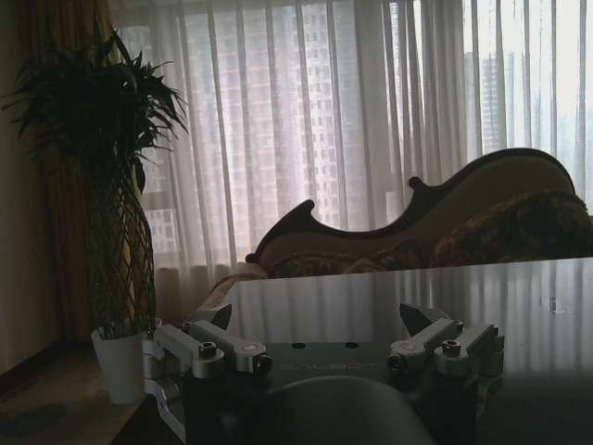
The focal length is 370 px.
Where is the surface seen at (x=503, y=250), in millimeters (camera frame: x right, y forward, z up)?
(878, 1542, -100)

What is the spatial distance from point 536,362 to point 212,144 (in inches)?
90.77

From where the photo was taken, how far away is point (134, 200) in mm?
1722

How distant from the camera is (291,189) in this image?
2.407 meters

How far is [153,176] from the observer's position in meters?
2.456

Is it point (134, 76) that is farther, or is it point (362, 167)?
point (362, 167)

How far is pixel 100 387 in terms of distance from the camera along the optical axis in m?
1.880

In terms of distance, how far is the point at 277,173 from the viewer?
2397 mm

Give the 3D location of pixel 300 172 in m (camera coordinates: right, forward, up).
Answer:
(0.022, 2.397, 0.357)

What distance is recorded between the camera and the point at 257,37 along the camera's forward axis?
7.601 feet

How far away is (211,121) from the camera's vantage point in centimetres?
237.8

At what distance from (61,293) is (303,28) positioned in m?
2.294

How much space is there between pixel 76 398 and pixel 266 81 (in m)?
2.081

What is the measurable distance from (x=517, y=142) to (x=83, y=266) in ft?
9.507

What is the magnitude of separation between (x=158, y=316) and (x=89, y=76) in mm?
1641

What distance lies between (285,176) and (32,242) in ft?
5.250

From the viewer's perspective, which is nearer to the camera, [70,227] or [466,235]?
[466,235]

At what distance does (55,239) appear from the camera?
2.289m

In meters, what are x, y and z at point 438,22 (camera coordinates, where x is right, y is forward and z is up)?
(0.907, 2.319, 1.312)

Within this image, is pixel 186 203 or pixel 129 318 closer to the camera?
pixel 129 318

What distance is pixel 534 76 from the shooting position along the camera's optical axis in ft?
7.663
